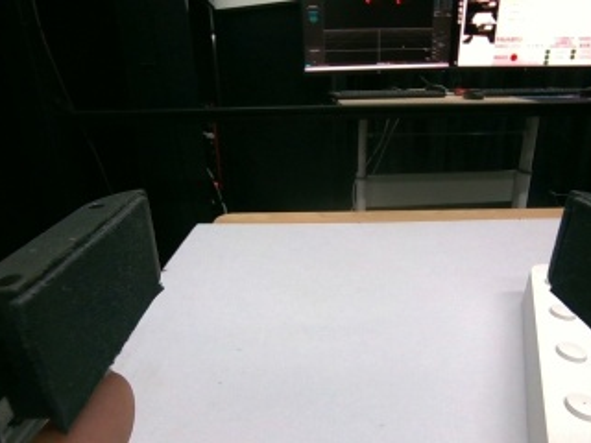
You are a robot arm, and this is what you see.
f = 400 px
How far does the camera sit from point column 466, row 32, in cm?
170 centimetres
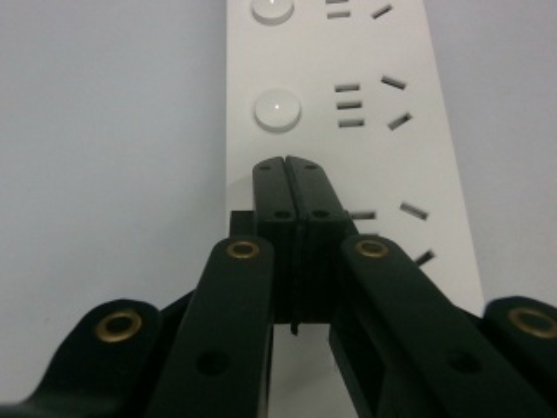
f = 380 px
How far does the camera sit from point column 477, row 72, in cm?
16 centimetres
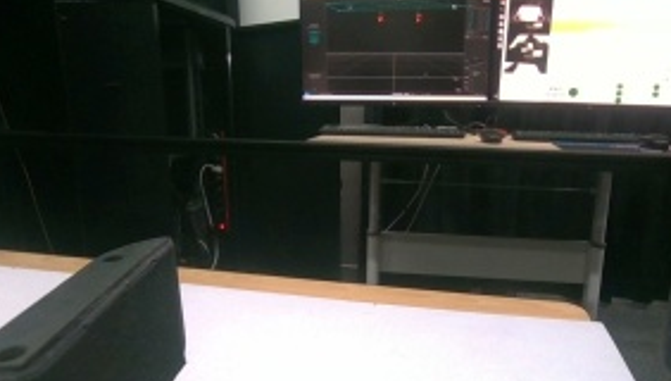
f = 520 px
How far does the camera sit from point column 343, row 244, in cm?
209 centimetres
